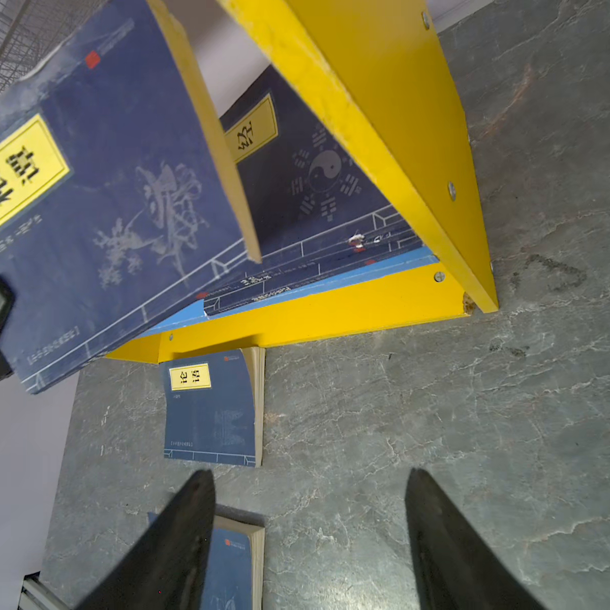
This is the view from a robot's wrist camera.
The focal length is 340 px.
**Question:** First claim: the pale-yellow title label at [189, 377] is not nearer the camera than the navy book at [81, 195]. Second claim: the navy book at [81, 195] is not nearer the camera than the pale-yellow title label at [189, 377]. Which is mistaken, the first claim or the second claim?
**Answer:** the second claim

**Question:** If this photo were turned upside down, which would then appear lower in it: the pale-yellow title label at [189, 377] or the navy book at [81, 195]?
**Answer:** the navy book

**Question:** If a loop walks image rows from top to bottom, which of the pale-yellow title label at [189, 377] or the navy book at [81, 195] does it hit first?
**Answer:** the navy book

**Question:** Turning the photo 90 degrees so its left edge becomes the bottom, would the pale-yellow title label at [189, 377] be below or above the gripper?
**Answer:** below

